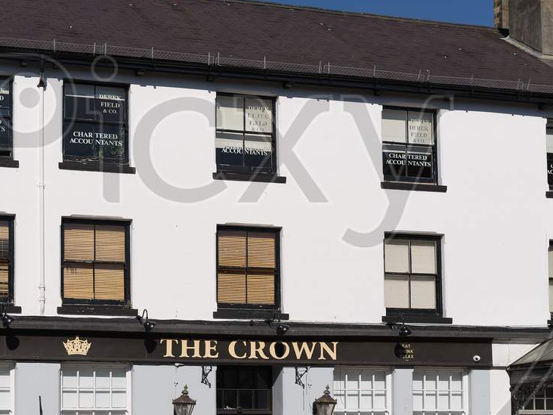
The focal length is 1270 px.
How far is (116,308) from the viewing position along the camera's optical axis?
2393 centimetres

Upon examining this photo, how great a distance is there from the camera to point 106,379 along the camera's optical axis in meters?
23.9

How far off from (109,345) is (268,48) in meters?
7.35

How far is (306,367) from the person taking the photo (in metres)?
25.4

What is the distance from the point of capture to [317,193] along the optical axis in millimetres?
26005

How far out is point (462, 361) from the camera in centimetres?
2669

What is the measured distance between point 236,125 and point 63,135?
364cm

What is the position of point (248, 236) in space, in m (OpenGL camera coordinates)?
(-0.56, -0.57, -25.43)

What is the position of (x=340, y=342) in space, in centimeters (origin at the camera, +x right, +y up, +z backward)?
(127, -269, -2566)

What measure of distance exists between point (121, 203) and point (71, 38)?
3.43 metres

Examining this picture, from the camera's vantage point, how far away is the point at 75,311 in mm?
23656

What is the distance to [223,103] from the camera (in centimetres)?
2558

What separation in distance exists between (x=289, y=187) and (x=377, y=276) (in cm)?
261

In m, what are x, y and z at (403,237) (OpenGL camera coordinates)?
(2.67, -0.63, -26.82)

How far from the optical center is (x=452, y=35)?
102 ft

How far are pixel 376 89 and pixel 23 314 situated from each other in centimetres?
881

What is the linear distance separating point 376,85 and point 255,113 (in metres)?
2.74

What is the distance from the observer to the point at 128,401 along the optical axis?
24059 mm
